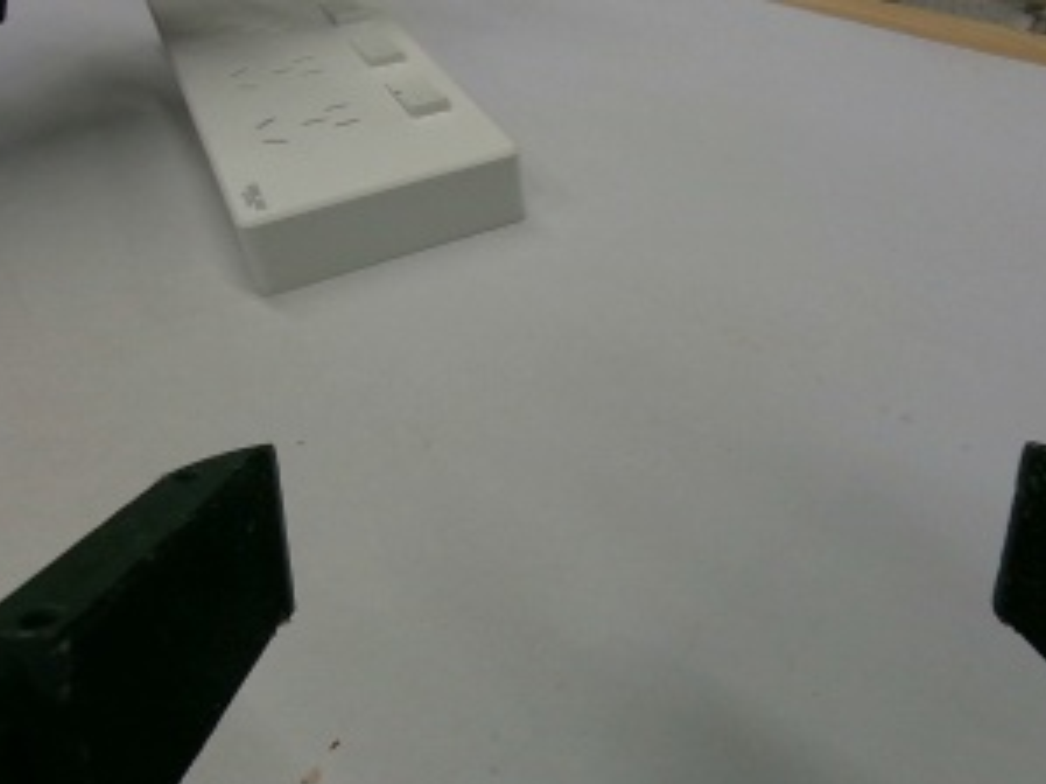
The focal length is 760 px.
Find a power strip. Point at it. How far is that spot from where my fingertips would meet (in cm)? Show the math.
Where the fingertips would meet: pixel (632, 463), depth ~ 11.2 cm
Power strip: pixel (358, 155), depth ~ 23.1 cm
Forward = object depth - fingertip depth = 23.1 - 11.2 = 11.9 cm
Right of the fingertips ~ -7.4 cm
Down from the fingertips ~ -8.7 cm
Total distance = sqrt(forward**2 + right**2 + down**2) = sqrt(11.9**2 + (-7.4)**2 + (-8.7)**2) = 16.5 cm
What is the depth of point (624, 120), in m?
0.29
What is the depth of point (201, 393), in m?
0.20
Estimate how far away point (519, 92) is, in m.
0.31
